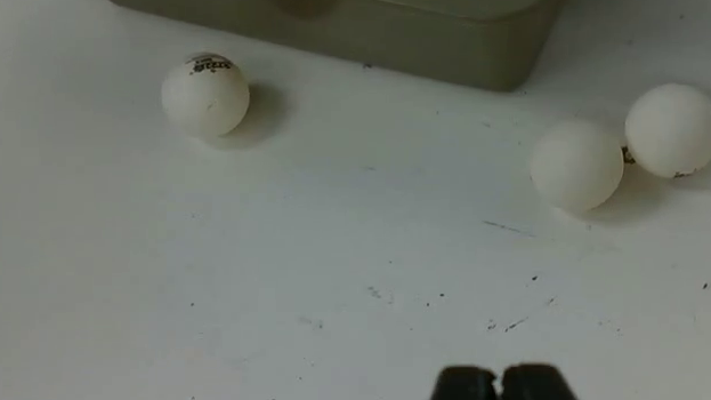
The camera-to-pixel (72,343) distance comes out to 47 cm.
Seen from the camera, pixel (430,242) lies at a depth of 45 cm.
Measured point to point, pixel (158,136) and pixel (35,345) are 12 cm apart.
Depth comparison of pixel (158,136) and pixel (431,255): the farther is pixel (158,136).
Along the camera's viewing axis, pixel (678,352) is 40 cm out.
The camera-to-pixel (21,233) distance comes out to 51 cm.
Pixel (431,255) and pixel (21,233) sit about 20 cm from each other.
